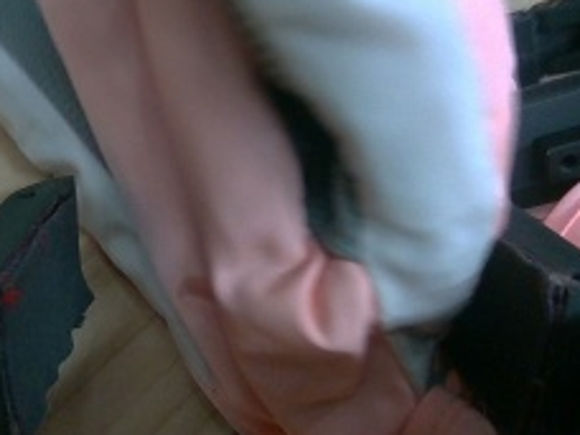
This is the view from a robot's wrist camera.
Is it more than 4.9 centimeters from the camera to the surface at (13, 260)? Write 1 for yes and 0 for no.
1
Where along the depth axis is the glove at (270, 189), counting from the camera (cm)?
7.3 centimeters
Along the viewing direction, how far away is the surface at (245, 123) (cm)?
7.1 centimeters
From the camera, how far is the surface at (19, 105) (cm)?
8.6 centimeters
